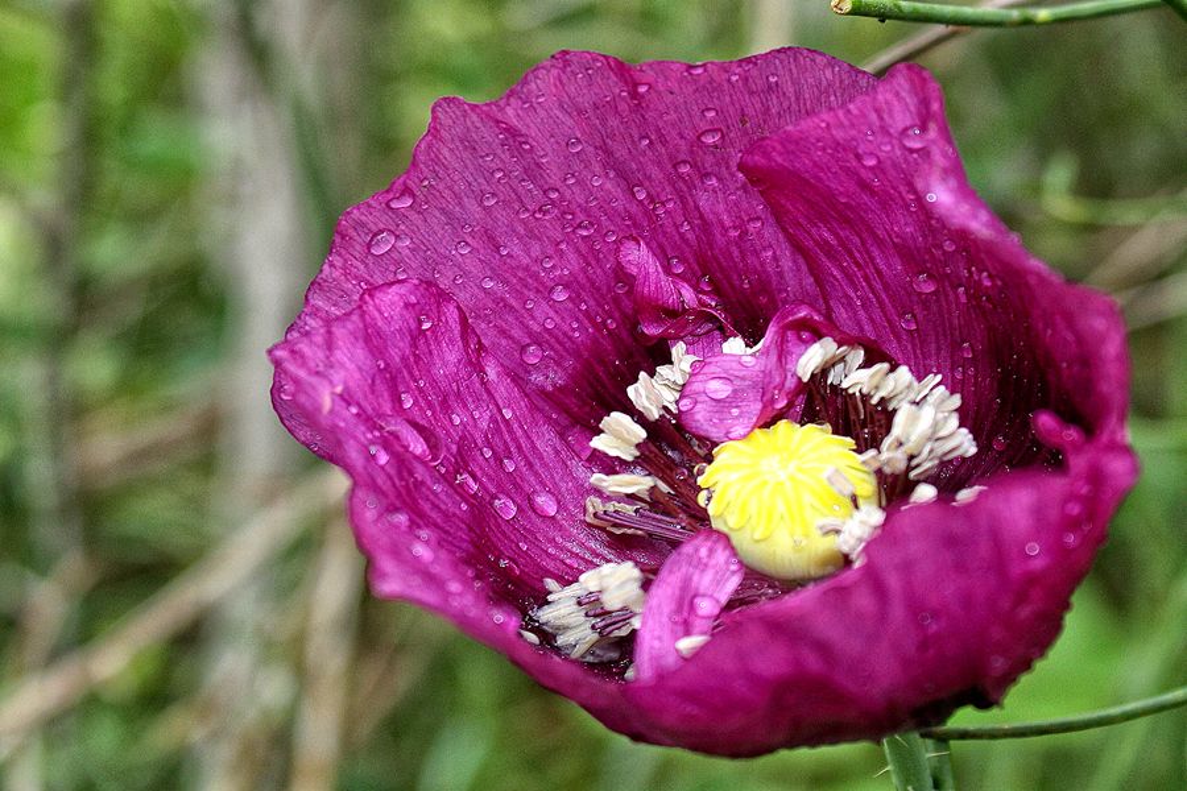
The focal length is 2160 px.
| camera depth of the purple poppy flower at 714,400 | 0.21 meters |
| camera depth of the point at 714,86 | 0.20 meters |
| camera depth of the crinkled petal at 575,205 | 0.21 meters |
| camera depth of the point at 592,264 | 0.21 meters |
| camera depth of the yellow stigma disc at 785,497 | 0.20 meters |
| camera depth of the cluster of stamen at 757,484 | 0.20 meters |
